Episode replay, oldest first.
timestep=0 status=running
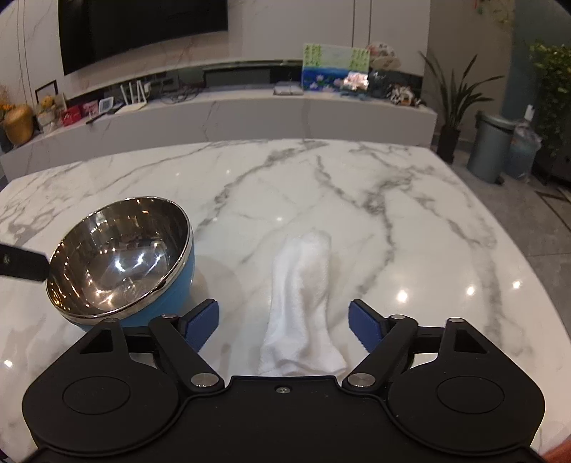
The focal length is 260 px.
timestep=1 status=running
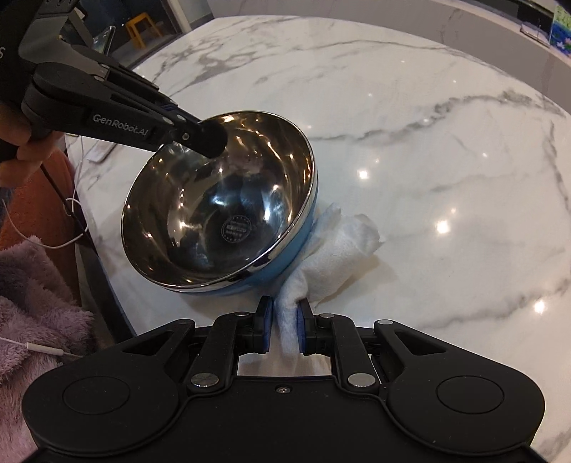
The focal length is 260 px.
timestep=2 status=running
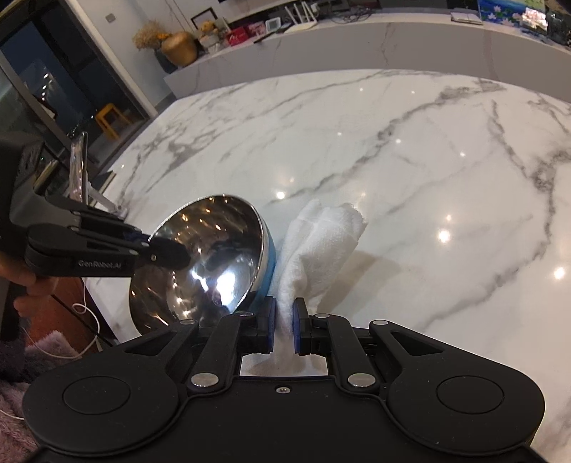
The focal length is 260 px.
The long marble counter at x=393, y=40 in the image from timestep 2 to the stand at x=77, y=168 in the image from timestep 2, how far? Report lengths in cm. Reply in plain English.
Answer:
Around 138.7 cm, point to point.
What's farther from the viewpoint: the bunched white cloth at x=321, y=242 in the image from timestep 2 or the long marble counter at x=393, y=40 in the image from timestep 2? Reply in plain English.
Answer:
It's the long marble counter.
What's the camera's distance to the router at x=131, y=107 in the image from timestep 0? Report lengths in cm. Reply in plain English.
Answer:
The depth is 128.3 cm.
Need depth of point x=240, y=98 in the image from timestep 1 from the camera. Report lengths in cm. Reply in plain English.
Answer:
It's roughly 31.2 cm from the lens.
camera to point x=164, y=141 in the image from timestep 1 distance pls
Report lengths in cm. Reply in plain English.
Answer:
13.6 cm.
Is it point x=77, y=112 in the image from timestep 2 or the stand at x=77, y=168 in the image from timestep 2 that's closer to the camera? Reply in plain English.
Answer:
The stand at x=77, y=168 in the image from timestep 2 is in front.
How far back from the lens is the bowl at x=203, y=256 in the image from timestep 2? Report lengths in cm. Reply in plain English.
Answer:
21.5 cm.
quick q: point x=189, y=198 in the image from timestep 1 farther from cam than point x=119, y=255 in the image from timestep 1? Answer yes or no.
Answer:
no
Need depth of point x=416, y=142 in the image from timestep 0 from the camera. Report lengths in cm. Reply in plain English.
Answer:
Estimated at 138.1 cm.
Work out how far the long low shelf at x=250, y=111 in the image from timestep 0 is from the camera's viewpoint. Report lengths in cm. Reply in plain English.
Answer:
Maybe 128.7 cm.
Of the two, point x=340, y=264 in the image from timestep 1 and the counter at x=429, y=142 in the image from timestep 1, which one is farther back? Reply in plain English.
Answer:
The counter at x=429, y=142 in the image from timestep 1, it's more distant.
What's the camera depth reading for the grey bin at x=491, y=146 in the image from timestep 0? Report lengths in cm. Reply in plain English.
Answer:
117.7 cm, roughly.
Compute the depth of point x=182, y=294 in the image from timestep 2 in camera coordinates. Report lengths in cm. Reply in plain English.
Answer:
It's about 20.6 cm away.
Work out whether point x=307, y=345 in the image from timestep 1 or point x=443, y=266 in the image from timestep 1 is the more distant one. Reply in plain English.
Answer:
It's point x=443, y=266 in the image from timestep 1.
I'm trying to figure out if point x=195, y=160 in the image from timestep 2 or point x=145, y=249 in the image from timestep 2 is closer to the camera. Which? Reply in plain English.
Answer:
The nearer one is point x=145, y=249 in the image from timestep 2.
